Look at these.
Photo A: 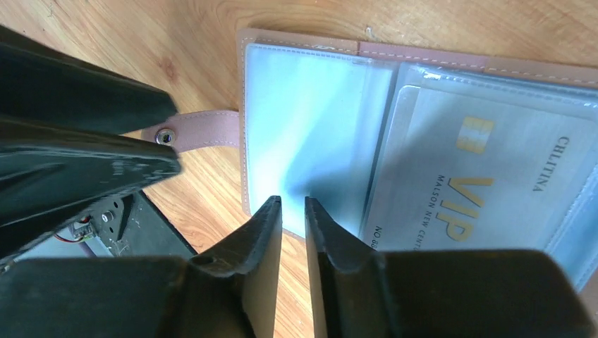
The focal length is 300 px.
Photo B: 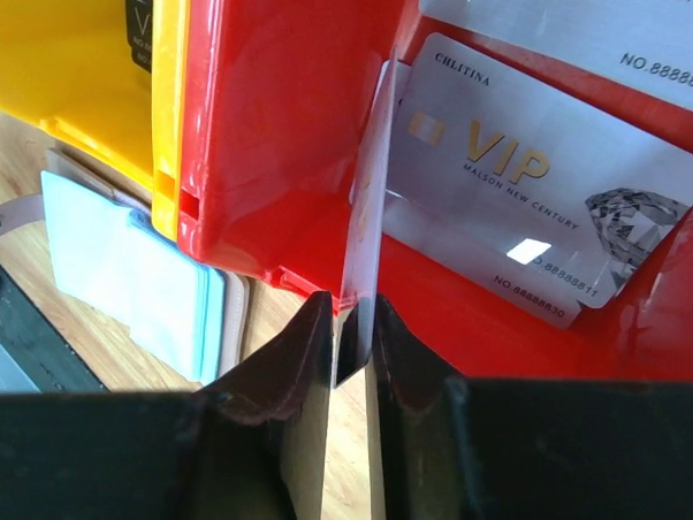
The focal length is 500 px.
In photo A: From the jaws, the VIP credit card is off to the right as seen in the photo.
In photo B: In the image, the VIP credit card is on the right.
